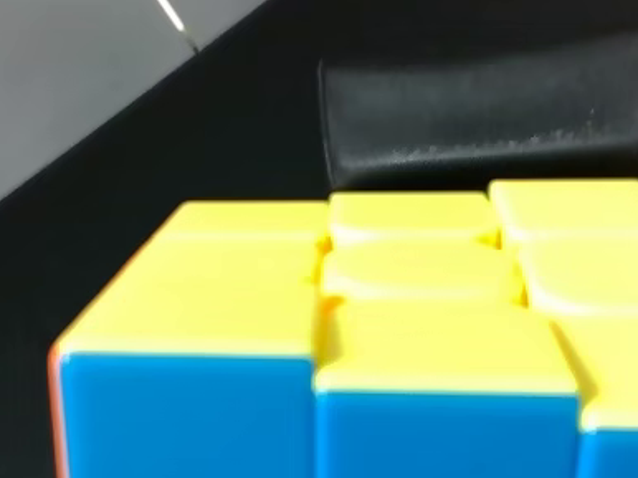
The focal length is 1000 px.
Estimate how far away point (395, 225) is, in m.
0.104
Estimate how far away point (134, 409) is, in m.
0.070
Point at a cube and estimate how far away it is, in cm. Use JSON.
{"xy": [447, 401], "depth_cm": 6.8}
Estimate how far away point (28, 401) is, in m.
0.529
